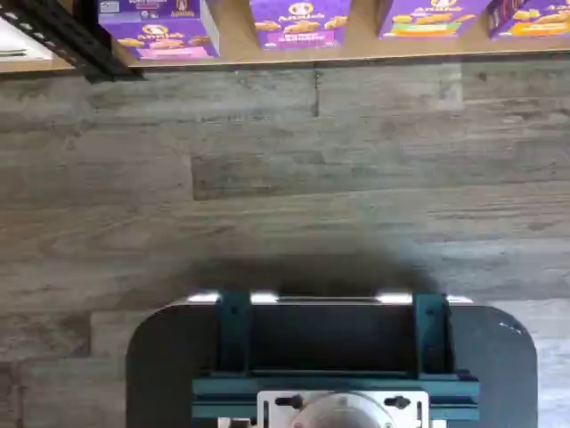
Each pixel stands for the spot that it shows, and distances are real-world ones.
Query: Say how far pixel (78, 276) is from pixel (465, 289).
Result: About 712 mm
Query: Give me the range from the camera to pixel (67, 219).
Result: About 1005 mm
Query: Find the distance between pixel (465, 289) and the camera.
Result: About 981 mm
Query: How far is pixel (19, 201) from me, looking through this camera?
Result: About 1008 mm
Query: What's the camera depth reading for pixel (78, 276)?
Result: About 1002 mm
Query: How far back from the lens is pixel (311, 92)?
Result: About 995 mm
